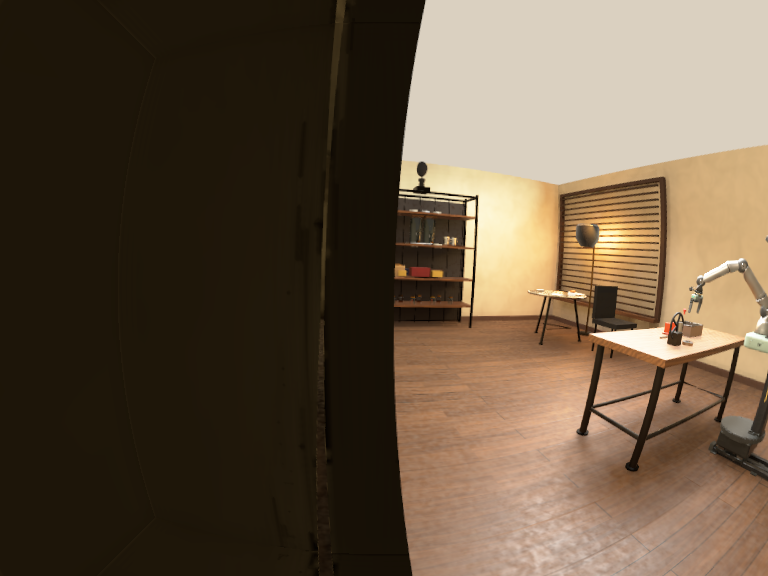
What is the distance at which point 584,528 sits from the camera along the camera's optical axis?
3.838 ft

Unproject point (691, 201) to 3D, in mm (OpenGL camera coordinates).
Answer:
(4434, 1247, -3349)

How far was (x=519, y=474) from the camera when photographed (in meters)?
1.717

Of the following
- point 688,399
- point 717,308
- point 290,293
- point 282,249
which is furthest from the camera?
point 717,308

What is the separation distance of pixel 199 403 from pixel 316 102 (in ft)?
3.397

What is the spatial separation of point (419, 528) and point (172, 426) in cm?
165.5

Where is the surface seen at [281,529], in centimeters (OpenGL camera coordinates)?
(-11.8, -27.9, -31.0)

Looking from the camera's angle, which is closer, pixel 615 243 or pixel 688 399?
pixel 688 399

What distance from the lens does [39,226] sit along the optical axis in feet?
0.126

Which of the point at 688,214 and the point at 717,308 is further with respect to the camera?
the point at 688,214

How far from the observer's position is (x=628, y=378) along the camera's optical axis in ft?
10.313

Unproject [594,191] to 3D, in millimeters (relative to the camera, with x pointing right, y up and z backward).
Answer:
(4003, 1835, -5413)

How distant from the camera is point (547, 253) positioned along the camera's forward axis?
673.8 centimetres

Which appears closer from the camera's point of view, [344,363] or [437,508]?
[344,363]

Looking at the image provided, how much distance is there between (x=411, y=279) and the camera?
5590 mm

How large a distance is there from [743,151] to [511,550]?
5.147m

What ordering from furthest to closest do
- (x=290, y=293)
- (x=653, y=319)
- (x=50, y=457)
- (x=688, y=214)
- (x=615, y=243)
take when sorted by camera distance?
(x=615, y=243), (x=653, y=319), (x=688, y=214), (x=290, y=293), (x=50, y=457)

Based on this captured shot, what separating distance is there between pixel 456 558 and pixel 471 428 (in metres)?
1.271

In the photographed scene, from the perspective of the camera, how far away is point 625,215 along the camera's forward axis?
4595 millimetres

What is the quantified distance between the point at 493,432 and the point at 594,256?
16.158ft

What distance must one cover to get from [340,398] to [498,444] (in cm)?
240.4

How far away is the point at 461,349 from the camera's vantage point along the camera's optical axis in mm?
4491

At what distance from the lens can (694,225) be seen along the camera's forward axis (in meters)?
3.340
